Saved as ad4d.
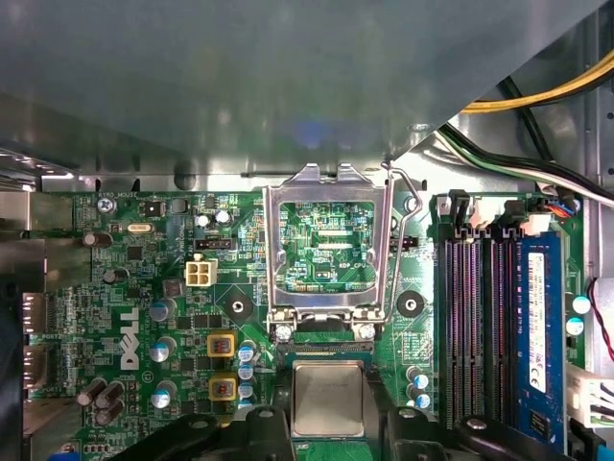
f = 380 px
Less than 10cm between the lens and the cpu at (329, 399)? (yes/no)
no
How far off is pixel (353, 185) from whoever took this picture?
13.7cm
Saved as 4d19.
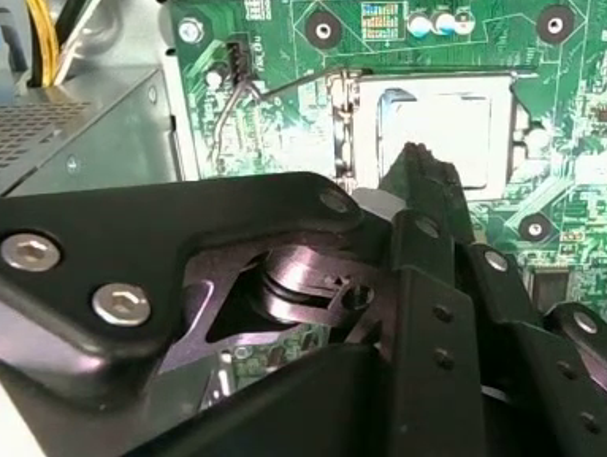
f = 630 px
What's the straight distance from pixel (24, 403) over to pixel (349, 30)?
16.4cm
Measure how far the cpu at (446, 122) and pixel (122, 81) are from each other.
10.9cm
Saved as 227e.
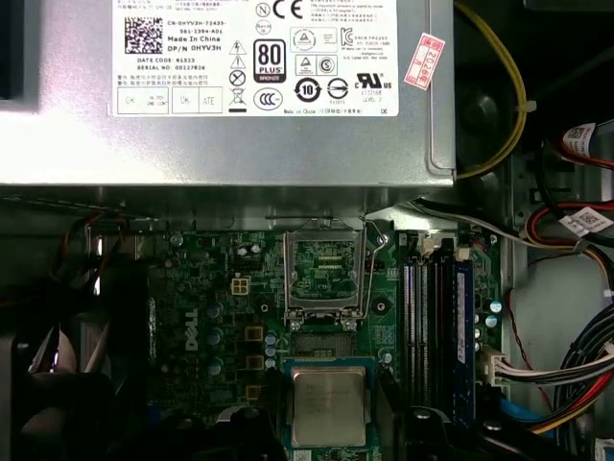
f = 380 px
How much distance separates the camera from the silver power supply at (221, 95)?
10.3cm
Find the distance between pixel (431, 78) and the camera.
10.5cm
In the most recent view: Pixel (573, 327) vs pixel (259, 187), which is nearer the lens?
pixel (259, 187)
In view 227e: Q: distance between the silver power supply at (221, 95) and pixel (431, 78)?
5.8cm
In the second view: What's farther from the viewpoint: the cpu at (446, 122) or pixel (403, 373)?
the cpu at (446, 122)
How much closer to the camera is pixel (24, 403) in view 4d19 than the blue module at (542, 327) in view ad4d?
7.4cm
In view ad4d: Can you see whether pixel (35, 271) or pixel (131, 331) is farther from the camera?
pixel (131, 331)
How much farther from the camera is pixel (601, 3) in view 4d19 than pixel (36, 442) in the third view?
6.9cm
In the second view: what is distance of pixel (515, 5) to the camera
19.4cm
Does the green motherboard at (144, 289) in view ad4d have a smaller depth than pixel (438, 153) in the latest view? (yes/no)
no
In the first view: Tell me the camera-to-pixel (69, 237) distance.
15.8cm
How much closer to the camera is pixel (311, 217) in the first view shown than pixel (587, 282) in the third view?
10.1cm
